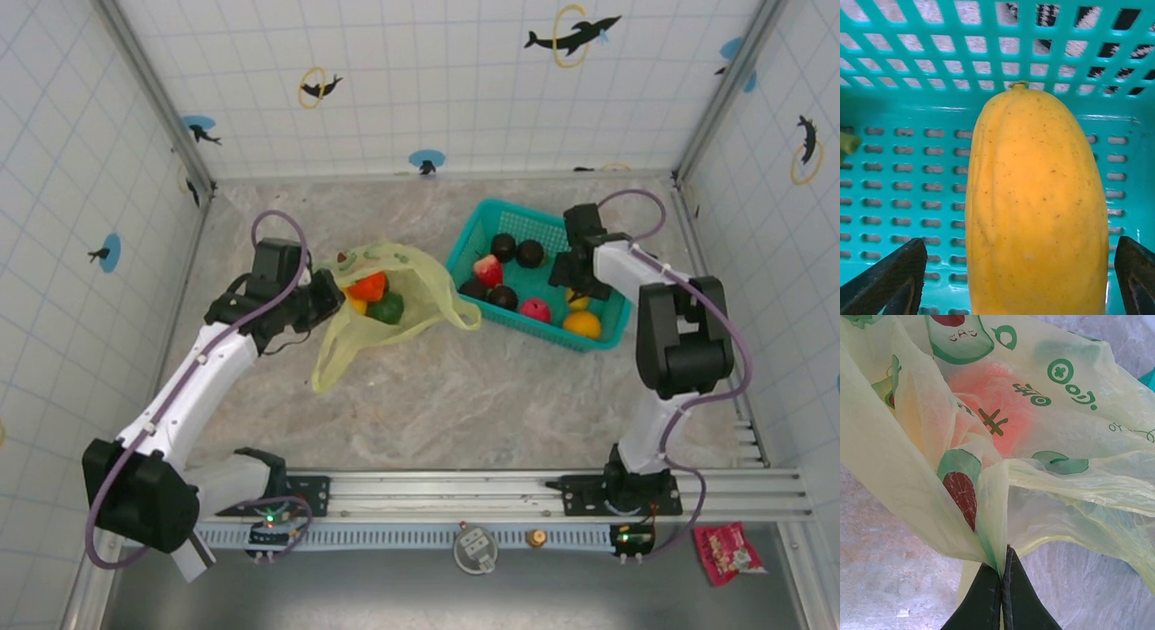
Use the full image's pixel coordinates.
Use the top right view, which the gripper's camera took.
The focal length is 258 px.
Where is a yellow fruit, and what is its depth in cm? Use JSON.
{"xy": [1035, 210], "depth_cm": 7.4}
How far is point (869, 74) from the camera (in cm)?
10.4
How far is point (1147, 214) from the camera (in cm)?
12.8
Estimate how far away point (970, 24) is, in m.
0.075
